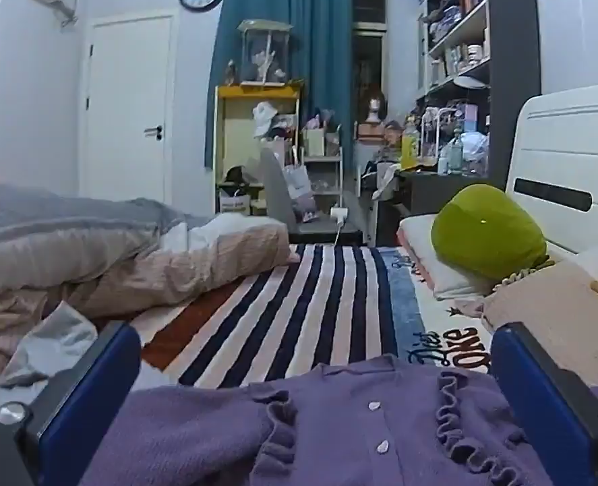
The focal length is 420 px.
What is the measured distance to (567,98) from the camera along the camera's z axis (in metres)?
1.124

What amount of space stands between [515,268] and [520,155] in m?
0.776

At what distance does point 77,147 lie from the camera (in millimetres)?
3375

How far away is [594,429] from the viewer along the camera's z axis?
6.5 cm

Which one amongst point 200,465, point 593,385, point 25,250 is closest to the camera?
point 200,465

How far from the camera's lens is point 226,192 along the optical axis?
312.3cm

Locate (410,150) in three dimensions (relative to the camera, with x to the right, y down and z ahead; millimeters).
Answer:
(548, -448, 1935)

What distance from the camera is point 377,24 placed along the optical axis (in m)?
3.033

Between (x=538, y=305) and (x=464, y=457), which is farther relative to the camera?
(x=538, y=305)

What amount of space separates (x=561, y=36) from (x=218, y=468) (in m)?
1.821

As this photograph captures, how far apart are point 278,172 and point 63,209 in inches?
59.89

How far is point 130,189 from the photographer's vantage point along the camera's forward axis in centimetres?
339.7

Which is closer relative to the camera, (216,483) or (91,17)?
(216,483)

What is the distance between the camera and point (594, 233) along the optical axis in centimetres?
95.3

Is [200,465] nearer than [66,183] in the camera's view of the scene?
Yes

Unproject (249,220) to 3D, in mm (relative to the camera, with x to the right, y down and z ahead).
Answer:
(-145, -64, 1211)

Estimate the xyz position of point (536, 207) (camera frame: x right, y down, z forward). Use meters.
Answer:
(0.864, -0.113, 1.322)

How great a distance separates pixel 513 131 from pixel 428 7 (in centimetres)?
157.8

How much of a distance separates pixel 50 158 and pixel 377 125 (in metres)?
2.769

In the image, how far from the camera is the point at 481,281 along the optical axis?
3.371 feet

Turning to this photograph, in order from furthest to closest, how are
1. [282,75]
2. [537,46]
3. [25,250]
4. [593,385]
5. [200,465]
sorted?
1. [282,75]
2. [537,46]
3. [25,250]
4. [593,385]
5. [200,465]

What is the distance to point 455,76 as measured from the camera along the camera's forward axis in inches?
74.88

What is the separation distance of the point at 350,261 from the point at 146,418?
1055 millimetres
